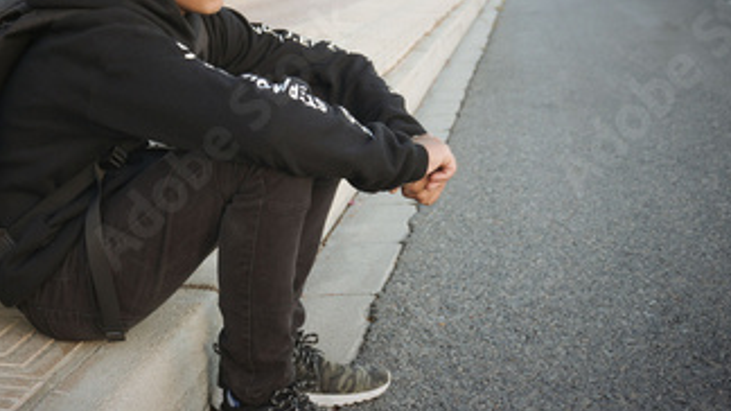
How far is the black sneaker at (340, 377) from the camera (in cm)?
223.8
